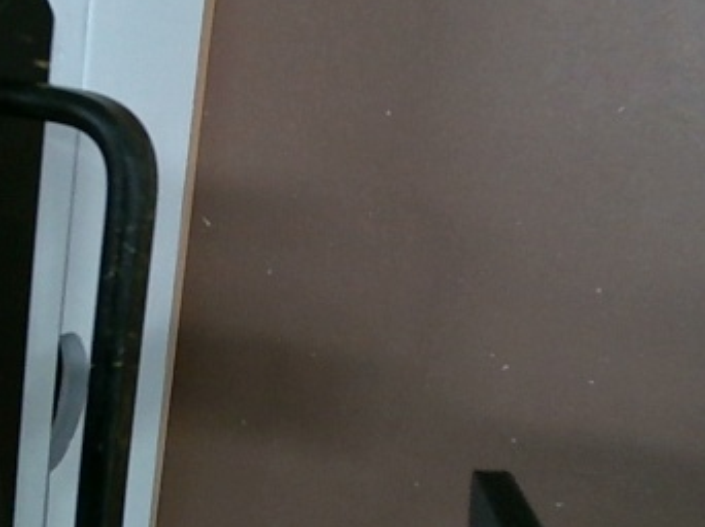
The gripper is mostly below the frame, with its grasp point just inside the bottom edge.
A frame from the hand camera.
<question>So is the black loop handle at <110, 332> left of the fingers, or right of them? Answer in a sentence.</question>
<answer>Compared with the jaws, the black loop handle at <110, 332> is off to the left.</answer>
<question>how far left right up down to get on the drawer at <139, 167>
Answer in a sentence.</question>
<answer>The end effector points straight at the drawer at <139, 167> after shifting 0.7 inches to the left and 2.8 inches up.</answer>
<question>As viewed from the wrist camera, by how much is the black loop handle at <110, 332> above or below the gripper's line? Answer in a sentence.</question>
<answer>In the end effector's frame, the black loop handle at <110, 332>'s up/down displacement from the approach line is 1.6 inches up.</answer>
